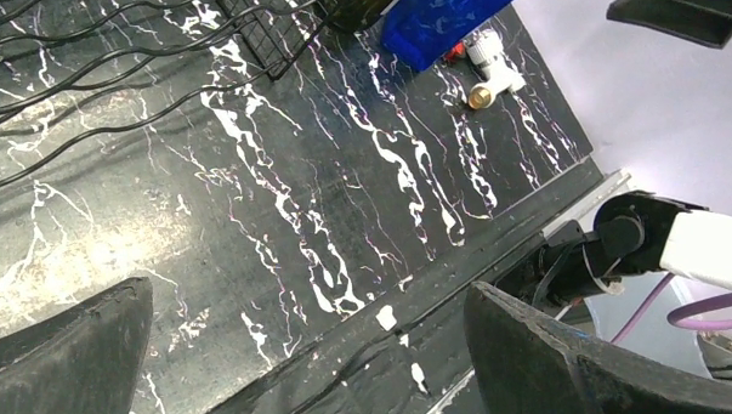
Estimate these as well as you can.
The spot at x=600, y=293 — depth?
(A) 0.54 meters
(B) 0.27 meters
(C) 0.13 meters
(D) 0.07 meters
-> A
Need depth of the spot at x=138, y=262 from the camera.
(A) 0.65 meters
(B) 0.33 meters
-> B
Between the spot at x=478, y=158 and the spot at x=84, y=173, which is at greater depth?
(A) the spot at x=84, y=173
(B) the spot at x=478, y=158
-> B
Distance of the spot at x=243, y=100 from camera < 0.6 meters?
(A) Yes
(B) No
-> A
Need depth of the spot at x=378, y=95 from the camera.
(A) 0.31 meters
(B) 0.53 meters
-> B
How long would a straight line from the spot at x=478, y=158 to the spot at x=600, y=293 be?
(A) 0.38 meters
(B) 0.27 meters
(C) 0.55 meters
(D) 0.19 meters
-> D
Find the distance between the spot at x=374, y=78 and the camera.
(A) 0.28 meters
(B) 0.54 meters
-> B
